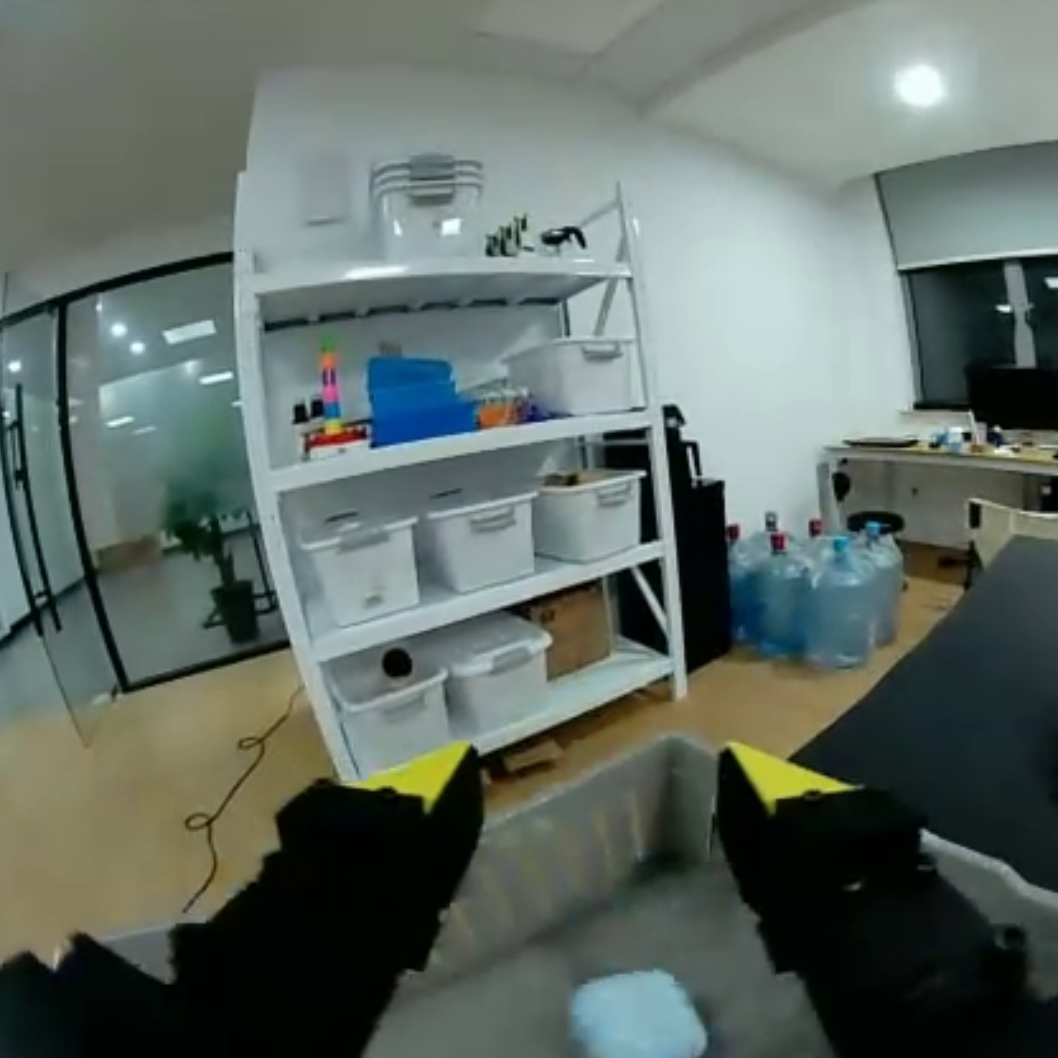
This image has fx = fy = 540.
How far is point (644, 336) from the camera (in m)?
1.531
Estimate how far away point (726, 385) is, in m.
2.337
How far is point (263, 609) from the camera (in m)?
2.506
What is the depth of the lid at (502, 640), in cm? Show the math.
Actual span ≈ 33.7 cm
Edges: (434, 661), (543, 628)
Span in pixels = √((543 - 434)² + (661 - 628)²) = 114 px
Distance = focal length × actual span / span in pixels = 540 × 33.7 / 114 = 159.6 cm
